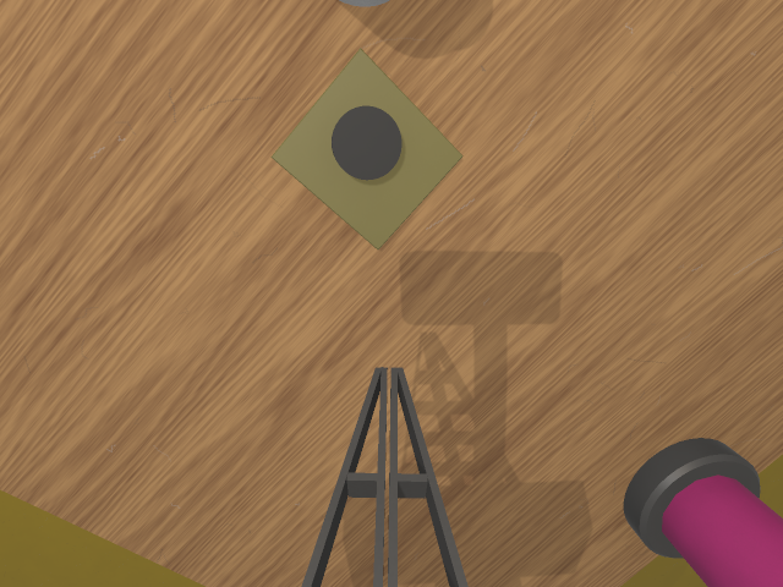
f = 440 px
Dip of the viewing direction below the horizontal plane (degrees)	69
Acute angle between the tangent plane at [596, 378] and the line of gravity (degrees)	90
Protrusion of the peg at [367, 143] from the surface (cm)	1.2
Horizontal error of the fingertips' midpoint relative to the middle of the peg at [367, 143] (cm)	6.0
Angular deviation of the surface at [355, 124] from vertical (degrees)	90
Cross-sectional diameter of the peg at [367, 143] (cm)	3.0
